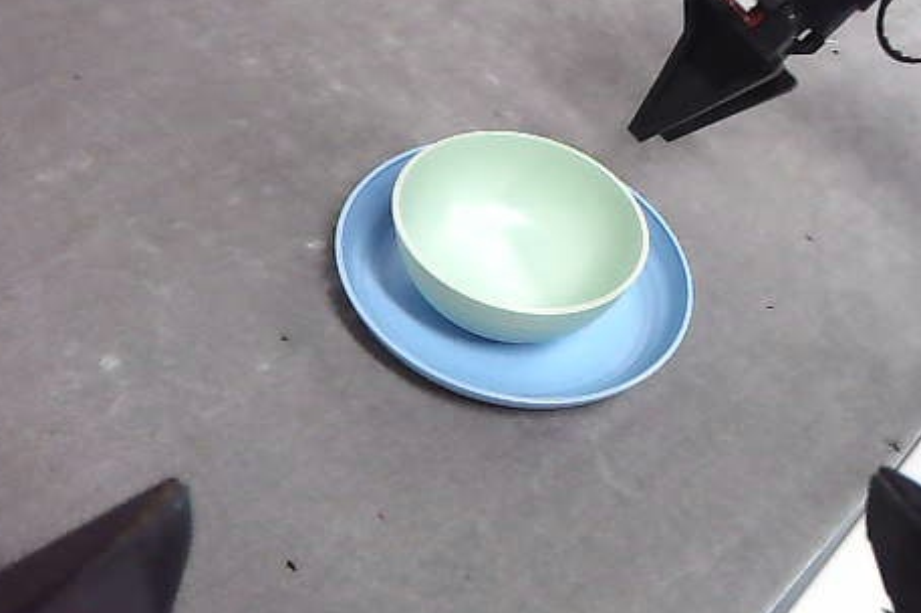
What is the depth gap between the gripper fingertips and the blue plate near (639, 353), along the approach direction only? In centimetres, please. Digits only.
34.3
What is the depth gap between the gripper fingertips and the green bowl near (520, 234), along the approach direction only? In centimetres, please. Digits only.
41.7
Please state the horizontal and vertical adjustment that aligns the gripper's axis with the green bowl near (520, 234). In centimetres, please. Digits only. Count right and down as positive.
[-0.9, +9.5]
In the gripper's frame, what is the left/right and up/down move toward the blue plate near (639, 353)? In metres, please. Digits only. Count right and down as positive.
[+0.056, +0.139]
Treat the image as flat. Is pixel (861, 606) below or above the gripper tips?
below
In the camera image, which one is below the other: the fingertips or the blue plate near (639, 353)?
the fingertips
